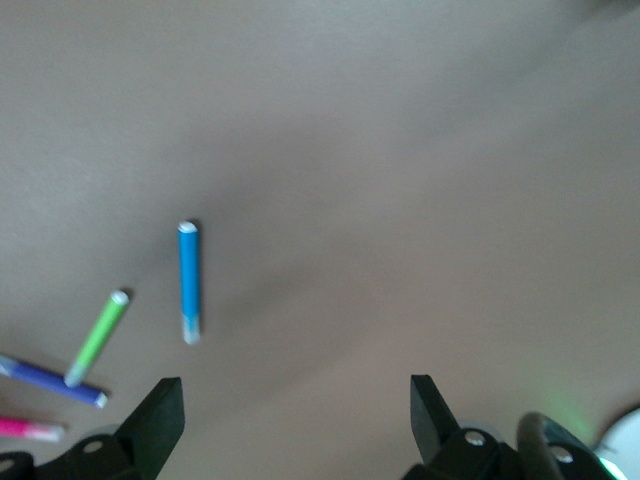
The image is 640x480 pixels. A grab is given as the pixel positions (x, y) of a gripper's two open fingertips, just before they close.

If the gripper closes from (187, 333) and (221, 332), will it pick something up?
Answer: No

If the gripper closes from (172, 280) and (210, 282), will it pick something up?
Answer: Yes

